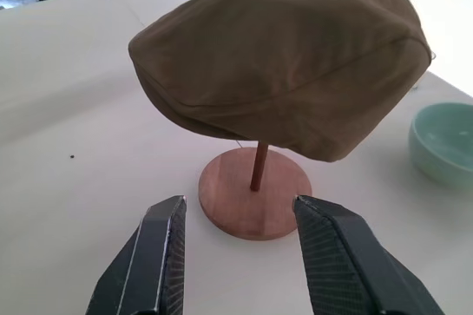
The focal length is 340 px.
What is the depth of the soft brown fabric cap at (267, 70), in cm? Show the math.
Physical span ≈ 20.5 cm
Endpoints: (136, 70), (424, 70)
Apparent span = 424 - 136 = 288 px
Distance from the camera = focal length × physical span / apparent span = 340 × 20.5 / 288 = 24.2 cm
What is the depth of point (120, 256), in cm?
6.9
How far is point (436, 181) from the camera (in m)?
0.439
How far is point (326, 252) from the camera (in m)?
0.076
